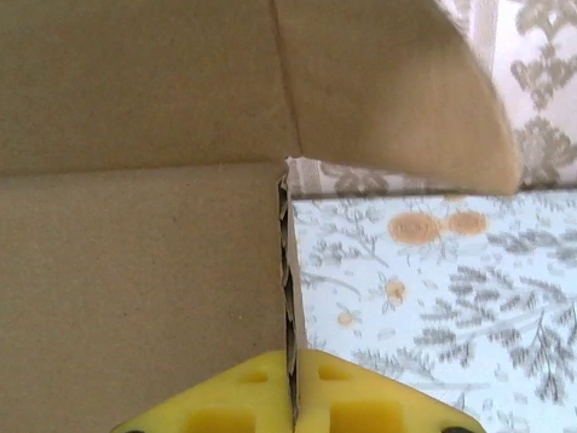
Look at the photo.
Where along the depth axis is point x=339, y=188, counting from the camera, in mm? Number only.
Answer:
434
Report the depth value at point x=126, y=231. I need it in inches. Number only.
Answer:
4.7
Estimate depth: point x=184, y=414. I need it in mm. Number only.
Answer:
70
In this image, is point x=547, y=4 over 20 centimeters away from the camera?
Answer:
Yes
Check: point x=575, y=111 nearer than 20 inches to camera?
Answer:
Yes
